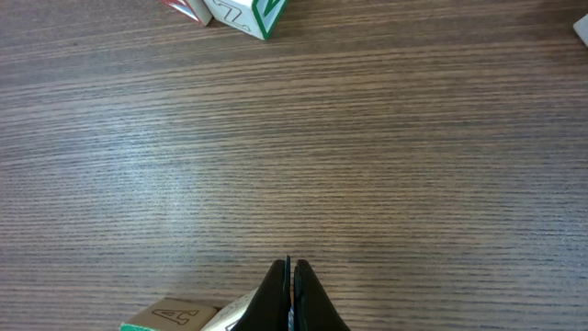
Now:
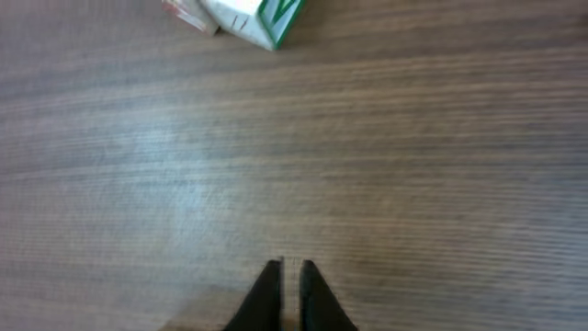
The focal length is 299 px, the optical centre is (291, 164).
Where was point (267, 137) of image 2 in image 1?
[258, 118]
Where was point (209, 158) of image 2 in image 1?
[204, 139]
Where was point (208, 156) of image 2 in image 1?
[203, 137]
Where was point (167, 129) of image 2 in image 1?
[162, 112]
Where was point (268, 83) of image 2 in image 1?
[258, 70]
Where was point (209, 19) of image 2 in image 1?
[205, 10]
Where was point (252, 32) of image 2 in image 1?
[245, 22]
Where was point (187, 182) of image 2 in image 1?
[183, 162]
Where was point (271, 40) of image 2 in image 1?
[262, 30]
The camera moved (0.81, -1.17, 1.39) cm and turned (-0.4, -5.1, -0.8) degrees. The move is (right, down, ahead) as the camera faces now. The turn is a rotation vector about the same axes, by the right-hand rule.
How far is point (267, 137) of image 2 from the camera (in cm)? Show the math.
In image 1: (258, 118)
Lens distortion: small
Corrected for the turn = (258, 118) rotated by (0.4, 5.1, 0.8) degrees = (285, 116)
Parallax in y = 116 - 137 = -21 px
Pixels from centre = 116 - 164 = -48 px
Depth = (focal length * move down - pixels from centre * move ahead) / parallax = (299 * (-1.17) - (-48) * 1.39) / (-21) = (-349.83 - (-66.72)) / (-21) = -283.11 / (-21) = 13.5 cm
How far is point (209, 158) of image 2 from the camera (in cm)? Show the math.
In image 1: (204, 139)
Lens distortion: small
Corrected for the turn = (204, 139) rotated by (0.4, 5.1, 0.8) degrees = (233, 136)
Parallax in x = 233 - 209 = 24 px
Pixels from centre = 233 - 291 = -58 px
Depth = (focal length * move right - pixels from centre * move ahead) / parallax = (299 * 0.81 - (-58) * 1.39) / 24 = (242.19 - (-80.62)) / 24 = 322.81 / 24 = 13.5 cm
